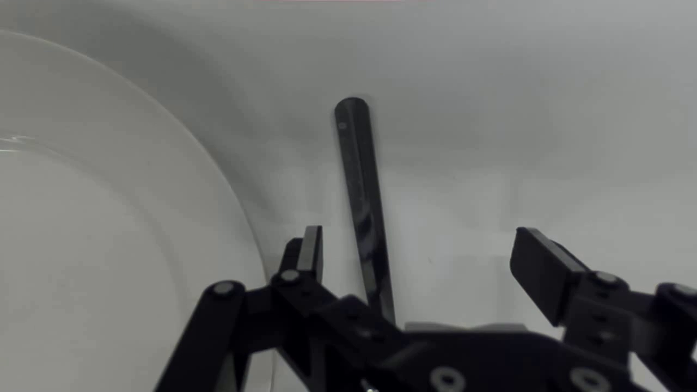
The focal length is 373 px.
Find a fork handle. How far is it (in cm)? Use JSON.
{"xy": [360, 174], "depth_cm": 17.2}
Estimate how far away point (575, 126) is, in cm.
17.3
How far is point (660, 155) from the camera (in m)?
0.173
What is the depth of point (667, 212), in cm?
17.4
